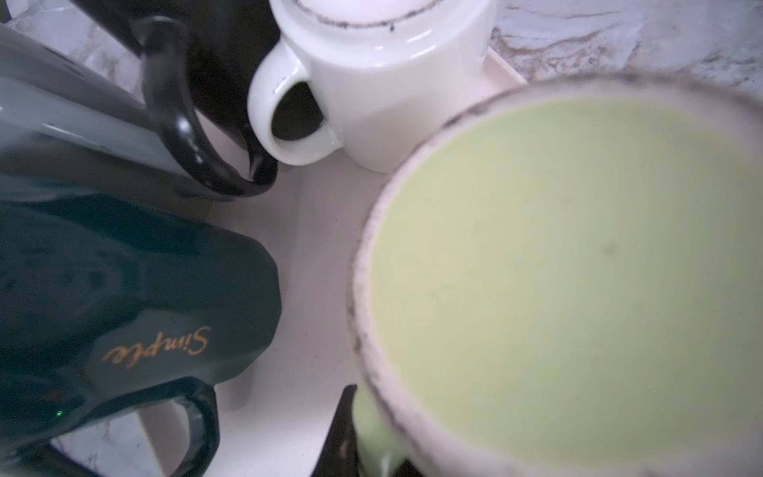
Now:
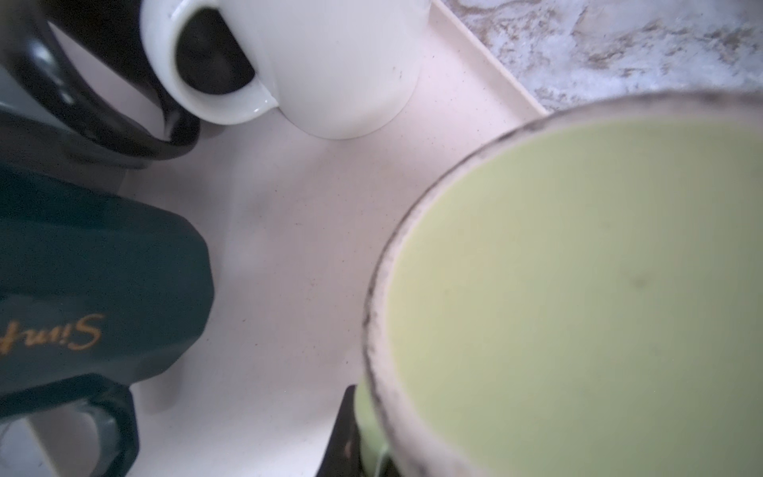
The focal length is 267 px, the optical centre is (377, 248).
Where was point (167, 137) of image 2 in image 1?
[251, 177]
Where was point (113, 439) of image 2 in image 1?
[200, 431]
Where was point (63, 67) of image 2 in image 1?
[199, 137]
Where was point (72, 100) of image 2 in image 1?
[201, 160]
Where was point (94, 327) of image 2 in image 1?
[204, 337]
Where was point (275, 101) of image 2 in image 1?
[340, 143]
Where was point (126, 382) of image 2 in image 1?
[212, 383]
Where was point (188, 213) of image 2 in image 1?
[262, 238]
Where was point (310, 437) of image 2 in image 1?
hidden
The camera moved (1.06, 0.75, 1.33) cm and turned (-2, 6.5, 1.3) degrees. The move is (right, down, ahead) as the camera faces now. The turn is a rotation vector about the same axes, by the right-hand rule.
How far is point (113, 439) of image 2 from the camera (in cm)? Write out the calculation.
Same point in image 1: (200, 431)
Lens distortion: small, but non-square pixels can throw off triangulation
Depth by eye ≈ 11.4 cm
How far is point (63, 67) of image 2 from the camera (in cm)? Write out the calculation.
Same point in image 1: (199, 137)
Lens distortion: small, but non-square pixels can throw off triangulation
Depth by eye ≈ 7.2 cm
